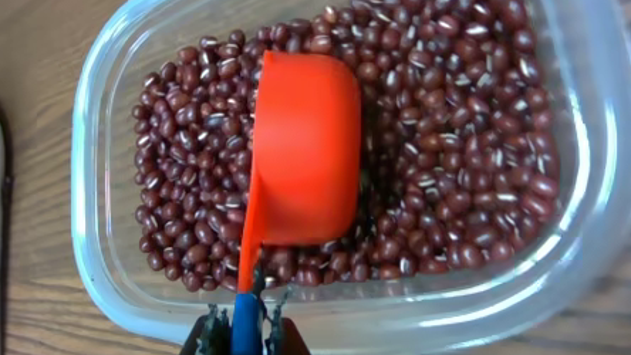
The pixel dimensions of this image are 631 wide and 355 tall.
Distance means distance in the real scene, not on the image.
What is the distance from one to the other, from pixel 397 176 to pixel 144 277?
92 millimetres

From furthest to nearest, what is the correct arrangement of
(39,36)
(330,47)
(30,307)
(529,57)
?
(39,36)
(30,307)
(330,47)
(529,57)

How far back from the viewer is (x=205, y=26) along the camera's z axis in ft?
0.53

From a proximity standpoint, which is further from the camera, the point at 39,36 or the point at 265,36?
the point at 39,36

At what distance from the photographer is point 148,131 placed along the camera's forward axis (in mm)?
167

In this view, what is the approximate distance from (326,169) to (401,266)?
43mm

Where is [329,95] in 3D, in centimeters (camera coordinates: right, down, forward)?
(0.3, -2.3, 13.0)

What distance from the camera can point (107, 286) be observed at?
14.3 cm

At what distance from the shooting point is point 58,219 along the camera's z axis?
0.908 ft

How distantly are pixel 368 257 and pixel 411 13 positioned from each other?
3.08 inches

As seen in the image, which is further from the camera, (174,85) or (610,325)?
(174,85)

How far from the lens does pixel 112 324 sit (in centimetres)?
24.1

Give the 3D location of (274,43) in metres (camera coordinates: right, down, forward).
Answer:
(-0.014, -0.047, 0.160)

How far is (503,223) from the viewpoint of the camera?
0.13 m

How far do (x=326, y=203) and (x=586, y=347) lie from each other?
90 millimetres

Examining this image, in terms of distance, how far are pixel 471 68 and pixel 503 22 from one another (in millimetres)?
15

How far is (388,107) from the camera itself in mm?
152

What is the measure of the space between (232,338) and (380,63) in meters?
0.10

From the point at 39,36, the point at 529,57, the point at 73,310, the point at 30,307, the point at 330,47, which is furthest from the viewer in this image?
the point at 39,36

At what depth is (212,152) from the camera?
0.16 m

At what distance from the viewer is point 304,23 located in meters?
0.16

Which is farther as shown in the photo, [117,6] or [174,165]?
[117,6]

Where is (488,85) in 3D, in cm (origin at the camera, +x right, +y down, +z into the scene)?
(4.8, -2.6, 13.7)
